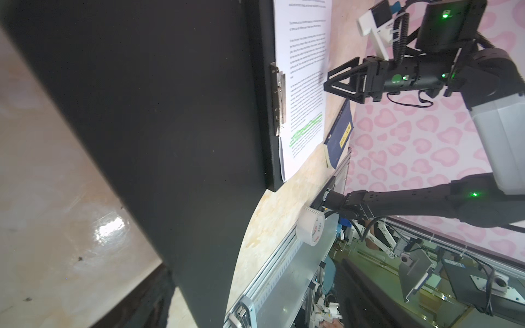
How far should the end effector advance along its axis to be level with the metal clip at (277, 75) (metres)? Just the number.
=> 0.206
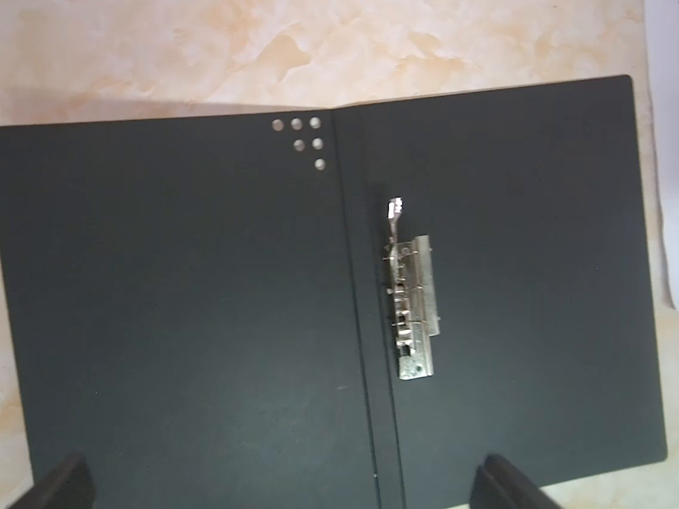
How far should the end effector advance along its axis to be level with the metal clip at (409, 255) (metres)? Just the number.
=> 0.208
